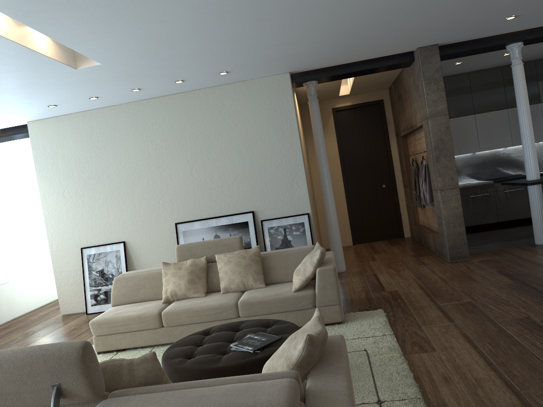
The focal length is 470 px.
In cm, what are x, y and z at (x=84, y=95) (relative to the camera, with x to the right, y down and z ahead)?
(-243, -140, 609)

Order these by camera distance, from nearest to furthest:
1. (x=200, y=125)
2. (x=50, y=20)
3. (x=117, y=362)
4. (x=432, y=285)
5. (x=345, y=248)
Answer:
(x=117, y=362) < (x=50, y=20) < (x=432, y=285) < (x=200, y=125) < (x=345, y=248)

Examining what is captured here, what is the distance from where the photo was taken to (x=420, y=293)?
524 centimetres

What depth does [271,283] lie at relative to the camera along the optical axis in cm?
509

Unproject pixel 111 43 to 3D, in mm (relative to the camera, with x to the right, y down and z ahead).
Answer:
(-1498, -1498, 4391)

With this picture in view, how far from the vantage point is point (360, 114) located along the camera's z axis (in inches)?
374

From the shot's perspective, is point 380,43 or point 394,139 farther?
point 394,139

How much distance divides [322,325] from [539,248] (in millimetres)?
5465

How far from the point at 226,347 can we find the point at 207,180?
3782mm

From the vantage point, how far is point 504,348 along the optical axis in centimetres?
342

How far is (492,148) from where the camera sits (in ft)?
29.3

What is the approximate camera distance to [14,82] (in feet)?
16.7

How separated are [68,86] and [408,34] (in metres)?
4.11

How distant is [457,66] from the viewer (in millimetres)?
8198

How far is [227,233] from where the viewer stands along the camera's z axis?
22.2 ft

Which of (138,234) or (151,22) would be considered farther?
(138,234)

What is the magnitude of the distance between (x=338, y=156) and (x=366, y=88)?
1.42 m

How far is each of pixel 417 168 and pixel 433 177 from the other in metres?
1.39

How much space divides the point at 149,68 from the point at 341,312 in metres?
3.43

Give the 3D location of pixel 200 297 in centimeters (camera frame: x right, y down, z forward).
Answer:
(-76, 100, 500)

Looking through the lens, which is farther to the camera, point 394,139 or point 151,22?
point 394,139

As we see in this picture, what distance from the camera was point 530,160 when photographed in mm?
6725

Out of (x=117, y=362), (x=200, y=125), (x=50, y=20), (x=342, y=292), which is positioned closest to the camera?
(x=117, y=362)
